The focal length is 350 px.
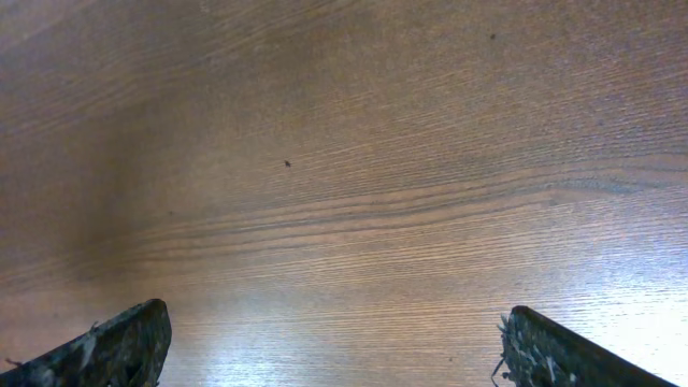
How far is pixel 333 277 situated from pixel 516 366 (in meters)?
0.217

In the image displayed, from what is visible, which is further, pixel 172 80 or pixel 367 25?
pixel 172 80

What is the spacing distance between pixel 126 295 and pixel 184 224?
0.123 metres

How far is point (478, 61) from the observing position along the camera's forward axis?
0.241 metres

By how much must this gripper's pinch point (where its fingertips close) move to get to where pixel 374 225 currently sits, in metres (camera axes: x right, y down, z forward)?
(0.027, -0.009, 0.186)

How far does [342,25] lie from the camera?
0.269 meters

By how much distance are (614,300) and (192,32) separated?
393mm

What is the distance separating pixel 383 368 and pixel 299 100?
0.236 m

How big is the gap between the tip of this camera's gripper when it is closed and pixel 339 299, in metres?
0.212

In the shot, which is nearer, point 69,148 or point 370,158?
point 370,158

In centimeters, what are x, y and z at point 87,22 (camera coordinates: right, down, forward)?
(-25.8, -17.4, 35.2)

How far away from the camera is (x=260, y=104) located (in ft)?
0.984

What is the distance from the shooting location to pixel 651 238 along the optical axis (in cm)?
22.2

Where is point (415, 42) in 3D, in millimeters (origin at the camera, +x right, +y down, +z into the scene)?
(54, -110, 253)

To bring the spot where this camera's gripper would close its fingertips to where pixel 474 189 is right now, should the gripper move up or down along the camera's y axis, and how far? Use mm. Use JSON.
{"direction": "up", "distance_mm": 37}

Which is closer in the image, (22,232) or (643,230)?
(643,230)

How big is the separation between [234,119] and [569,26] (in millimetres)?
260

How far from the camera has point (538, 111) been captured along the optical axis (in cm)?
23.3

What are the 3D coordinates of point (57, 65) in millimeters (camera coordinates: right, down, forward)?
(-306, -138, 373)

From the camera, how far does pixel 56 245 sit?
41.1cm

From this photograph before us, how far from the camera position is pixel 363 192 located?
0.280 m

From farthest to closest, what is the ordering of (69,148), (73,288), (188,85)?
(73,288), (69,148), (188,85)

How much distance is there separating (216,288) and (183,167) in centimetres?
12.2

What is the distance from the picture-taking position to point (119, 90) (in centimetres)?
34.9

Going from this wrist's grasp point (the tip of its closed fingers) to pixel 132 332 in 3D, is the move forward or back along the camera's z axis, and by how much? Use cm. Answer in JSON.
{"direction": "back", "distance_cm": 1.7}

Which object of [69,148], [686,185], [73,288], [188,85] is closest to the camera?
[686,185]

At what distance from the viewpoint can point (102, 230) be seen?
0.382 m
